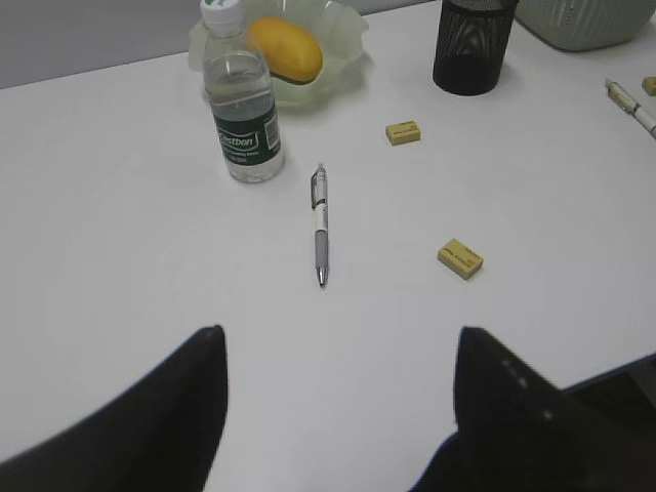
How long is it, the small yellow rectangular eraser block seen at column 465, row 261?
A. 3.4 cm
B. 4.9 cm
A. 3.4 cm

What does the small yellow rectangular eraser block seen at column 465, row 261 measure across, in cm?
2.4 cm

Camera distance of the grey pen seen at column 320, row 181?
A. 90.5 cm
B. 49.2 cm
B. 49.2 cm

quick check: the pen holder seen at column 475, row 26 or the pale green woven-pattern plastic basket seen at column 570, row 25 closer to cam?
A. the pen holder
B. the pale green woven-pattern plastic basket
A. the pen holder

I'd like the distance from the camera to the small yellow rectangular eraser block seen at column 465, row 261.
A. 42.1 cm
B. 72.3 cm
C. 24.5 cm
A. 42.1 cm

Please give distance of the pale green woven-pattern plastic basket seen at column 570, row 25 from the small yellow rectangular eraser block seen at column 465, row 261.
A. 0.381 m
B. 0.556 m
A. 0.381 m

